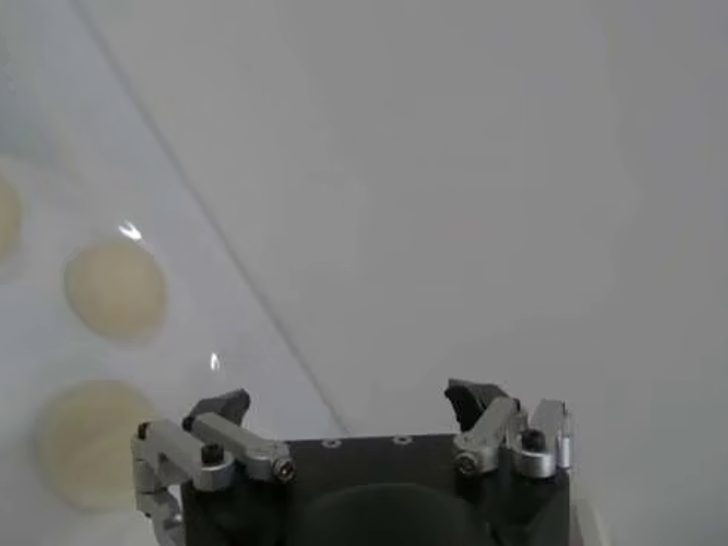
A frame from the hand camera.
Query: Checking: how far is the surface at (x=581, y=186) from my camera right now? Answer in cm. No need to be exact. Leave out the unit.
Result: 48
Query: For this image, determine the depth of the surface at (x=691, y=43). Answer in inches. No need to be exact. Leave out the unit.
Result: 17
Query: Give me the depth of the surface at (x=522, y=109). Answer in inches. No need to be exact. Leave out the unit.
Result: 19
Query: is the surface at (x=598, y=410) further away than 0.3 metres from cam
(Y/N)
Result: Y
